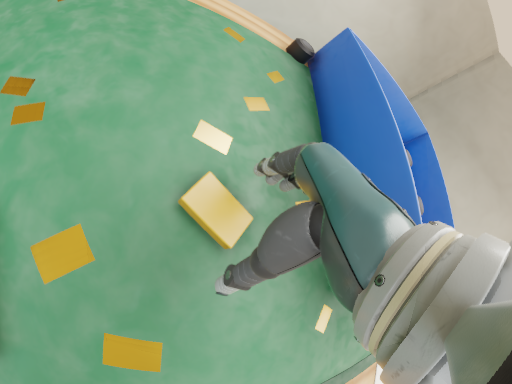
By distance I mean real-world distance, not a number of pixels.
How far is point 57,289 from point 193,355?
0.453 feet

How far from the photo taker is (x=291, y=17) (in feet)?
6.134

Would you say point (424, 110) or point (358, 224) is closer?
point (358, 224)

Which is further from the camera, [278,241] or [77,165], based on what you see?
[77,165]

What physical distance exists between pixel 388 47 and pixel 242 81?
2904mm

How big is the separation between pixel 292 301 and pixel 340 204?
0.210m

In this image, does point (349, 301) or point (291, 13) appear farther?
point (291, 13)

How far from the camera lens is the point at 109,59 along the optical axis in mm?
195

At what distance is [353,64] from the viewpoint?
35.7 cm

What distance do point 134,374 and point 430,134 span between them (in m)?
3.589

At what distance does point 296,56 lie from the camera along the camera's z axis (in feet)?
1.459

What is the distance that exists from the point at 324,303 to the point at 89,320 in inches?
11.40

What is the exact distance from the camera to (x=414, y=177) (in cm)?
73.3

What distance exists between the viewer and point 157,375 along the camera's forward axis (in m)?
0.138

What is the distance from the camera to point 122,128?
19.1 cm

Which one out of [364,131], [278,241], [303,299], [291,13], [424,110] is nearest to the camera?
[278,241]

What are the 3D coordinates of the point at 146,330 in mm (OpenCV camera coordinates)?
(-97, 122, 150)

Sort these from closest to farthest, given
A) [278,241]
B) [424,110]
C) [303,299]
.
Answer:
[278,241], [303,299], [424,110]

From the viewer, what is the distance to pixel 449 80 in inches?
82.49

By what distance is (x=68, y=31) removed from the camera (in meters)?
0.162

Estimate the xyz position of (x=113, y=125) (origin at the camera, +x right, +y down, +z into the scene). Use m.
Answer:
(-0.146, -0.068, 0.186)

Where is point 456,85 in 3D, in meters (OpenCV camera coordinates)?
(2.956, -1.570, 1.997)

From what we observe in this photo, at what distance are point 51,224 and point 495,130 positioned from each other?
3588mm
